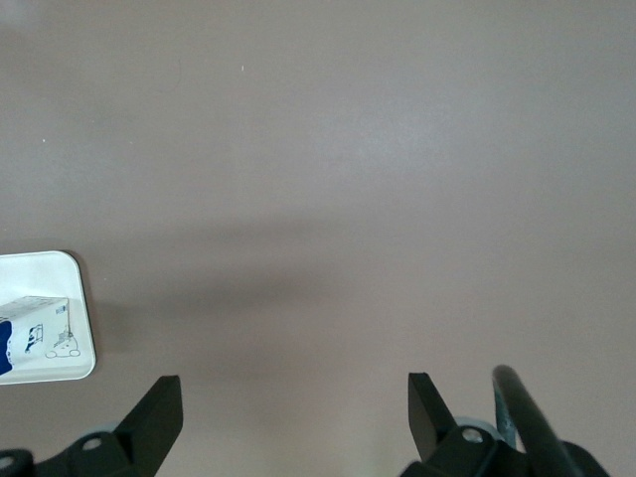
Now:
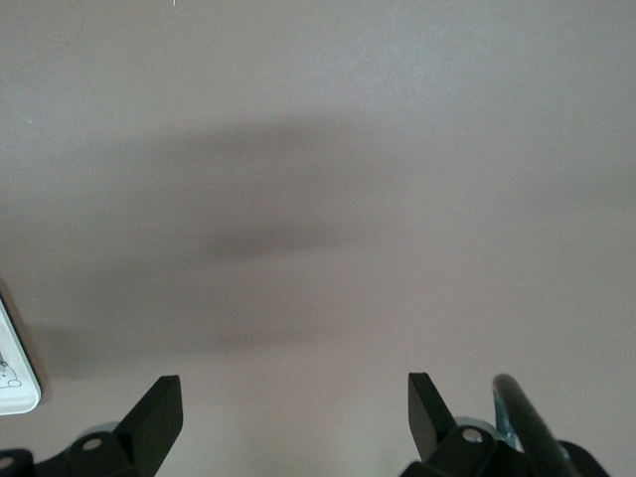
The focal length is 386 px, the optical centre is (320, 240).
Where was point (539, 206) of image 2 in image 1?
[493, 215]
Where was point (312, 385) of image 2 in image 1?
[321, 361]
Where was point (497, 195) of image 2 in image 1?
[463, 206]
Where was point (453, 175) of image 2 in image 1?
[430, 190]
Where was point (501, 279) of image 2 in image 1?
[469, 272]
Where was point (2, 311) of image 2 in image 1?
[80, 287]
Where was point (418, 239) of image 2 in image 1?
[406, 238]
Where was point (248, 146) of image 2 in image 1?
[285, 165]
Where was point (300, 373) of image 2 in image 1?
[312, 349]
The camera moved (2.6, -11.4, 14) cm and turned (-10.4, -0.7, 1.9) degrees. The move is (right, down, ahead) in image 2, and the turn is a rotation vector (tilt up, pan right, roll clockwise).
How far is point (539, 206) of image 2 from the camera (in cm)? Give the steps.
Same point in image 1: (493, 215)
Lens distortion: small
Without the rotation = (493, 215) rotated by (10.4, 0.7, -1.9) degrees = (502, 137)
Disparity in y = 137 - 206 = -69 px
Pixels from centre = 137 - 240 = -103 px
Depth = (focal length * move down - pixels from centre * move ahead) / disparity = (386 * (-11.4) - (-103) * 14) / (-69) = (-4400.4 - (-1442)) / (-69) = -2958.4 / (-69) = 42.9 cm
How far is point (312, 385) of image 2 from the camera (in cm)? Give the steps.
Same point in image 1: (321, 361)
Lens distortion: small
Without the rotation = (321, 361) rotated by (10.4, 0.7, -1.9) degrees = (328, 287)
Disparity in y = 287 - 385 = -98 px
Pixels from centre = 287 - 240 = 47 px
Depth = (focal length * move down - pixels from centre * move ahead) / disparity = (386 * (-11.4) - 47 * 14) / (-98) = (-4400.4 - 658) / (-98) = -5058.4 / (-98) = 51.6 cm
